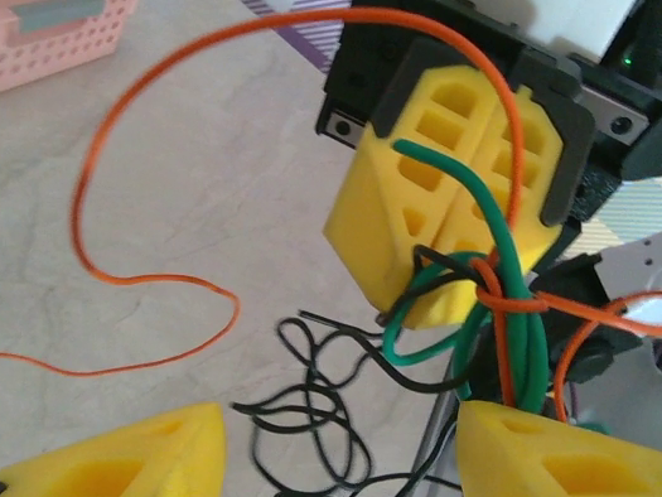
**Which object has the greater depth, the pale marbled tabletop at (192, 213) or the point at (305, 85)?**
point at (305, 85)

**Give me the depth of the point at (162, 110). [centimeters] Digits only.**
46.7

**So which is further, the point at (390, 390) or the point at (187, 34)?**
point at (187, 34)

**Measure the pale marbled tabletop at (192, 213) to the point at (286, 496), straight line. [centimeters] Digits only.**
22.9

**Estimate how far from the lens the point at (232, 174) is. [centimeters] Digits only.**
46.7

